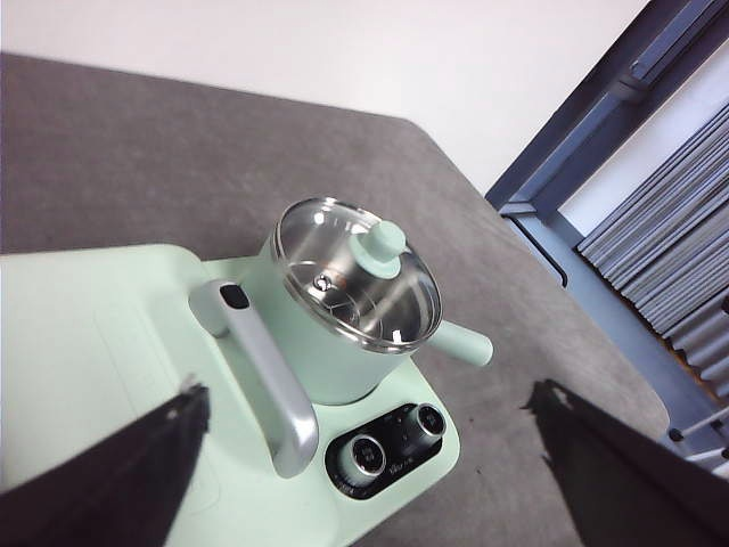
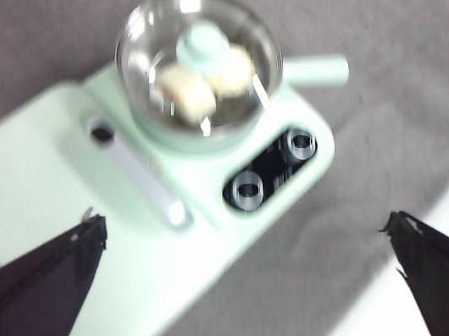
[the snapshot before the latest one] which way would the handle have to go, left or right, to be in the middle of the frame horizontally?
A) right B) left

A

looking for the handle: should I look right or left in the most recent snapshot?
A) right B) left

A

